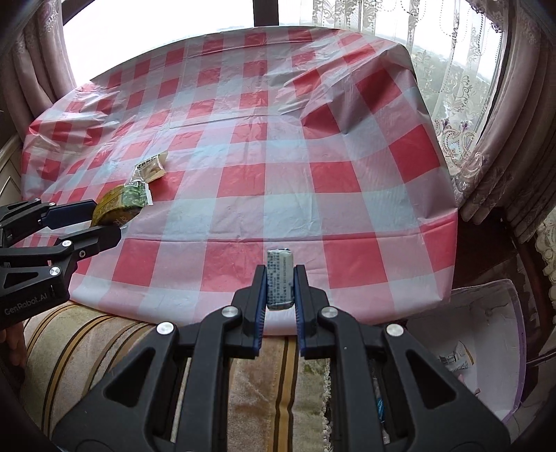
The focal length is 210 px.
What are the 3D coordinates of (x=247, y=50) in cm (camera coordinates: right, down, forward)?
(-8.3, -40.5, 40.6)

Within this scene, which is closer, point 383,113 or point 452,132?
point 383,113

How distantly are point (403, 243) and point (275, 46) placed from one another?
0.507m

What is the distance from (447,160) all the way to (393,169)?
0.973 meters

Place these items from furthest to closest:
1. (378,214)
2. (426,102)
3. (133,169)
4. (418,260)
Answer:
(426,102) > (133,169) > (378,214) > (418,260)

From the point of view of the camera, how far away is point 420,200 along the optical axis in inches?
8.16

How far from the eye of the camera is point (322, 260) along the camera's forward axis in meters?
0.189

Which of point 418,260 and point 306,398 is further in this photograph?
point 418,260

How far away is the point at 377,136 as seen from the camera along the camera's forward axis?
0.252 meters

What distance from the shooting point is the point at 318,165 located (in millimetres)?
267

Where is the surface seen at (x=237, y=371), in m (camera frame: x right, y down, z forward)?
(-0.029, 0.101, 0.111)

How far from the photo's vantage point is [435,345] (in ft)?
0.761

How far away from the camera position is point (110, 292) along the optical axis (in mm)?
162

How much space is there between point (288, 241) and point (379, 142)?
7.03 inches

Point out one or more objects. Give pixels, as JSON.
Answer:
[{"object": "white bin", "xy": [487, 348]}, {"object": "striped cushion", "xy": [104, 348]}]

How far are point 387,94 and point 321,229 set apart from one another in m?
0.212

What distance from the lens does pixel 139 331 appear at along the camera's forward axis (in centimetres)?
12.6

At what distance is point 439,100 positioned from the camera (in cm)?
60.7
